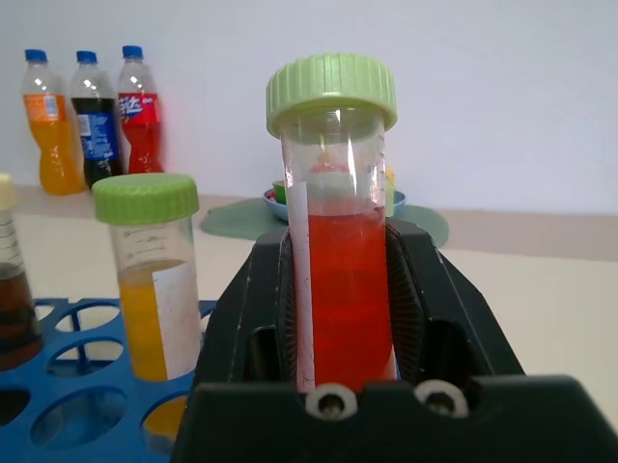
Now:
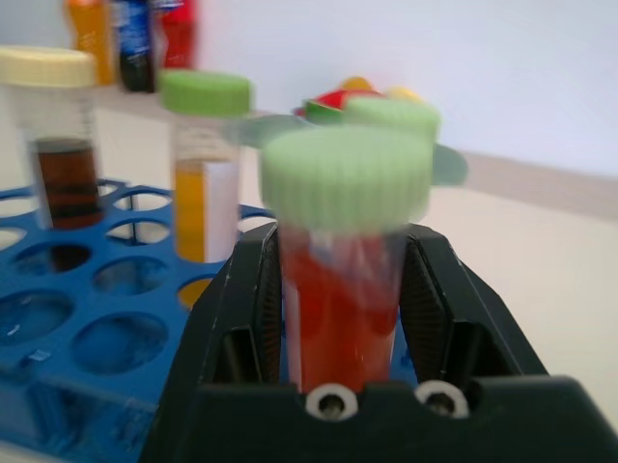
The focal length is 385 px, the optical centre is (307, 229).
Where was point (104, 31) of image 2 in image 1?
[74, 141]
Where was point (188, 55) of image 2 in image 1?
[157, 155]
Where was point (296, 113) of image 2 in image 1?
[269, 195]
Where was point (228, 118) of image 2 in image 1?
[172, 216]
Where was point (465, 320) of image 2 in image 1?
on the gripper
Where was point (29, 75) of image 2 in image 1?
out of view
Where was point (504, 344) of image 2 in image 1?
on the gripper
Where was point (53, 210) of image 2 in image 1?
out of view
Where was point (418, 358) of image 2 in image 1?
on the gripper
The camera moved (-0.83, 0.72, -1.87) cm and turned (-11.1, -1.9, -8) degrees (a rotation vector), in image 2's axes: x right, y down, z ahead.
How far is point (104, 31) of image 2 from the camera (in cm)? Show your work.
Same point in image 1: (74, 141)
Lens distortion: small
With the camera's turn undone = (74, 141) rotated by (11.1, 1.9, 8) degrees = (95, 27)
Disparity in x = 95 - 104 = -9 px, too small to triangulate
Depth by eye ≈ 69.7 cm
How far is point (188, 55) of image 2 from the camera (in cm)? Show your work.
Same point in image 1: (157, 155)
Lens distortion: small
With the camera's turn undone = (157, 155) rotated by (11.1, 1.9, 8) degrees = (180, 54)
Disparity in x = 180 - 188 = -8 px, too small to triangulate
Depth by eye ≈ 67.3 cm
